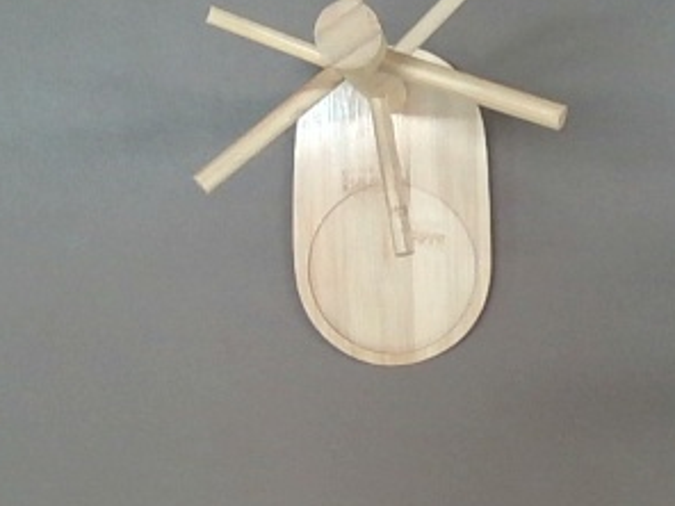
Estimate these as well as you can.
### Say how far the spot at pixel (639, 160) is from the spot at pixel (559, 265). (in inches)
3.5 in

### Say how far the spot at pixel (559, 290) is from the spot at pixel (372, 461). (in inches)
7.3 in

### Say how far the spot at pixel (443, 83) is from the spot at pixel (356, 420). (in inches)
13.9 in

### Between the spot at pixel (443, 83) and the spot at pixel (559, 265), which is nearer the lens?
the spot at pixel (443, 83)

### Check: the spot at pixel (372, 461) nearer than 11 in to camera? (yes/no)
no

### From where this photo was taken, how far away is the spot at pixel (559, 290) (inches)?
24.4 in

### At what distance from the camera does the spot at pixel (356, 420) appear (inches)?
25.4 in

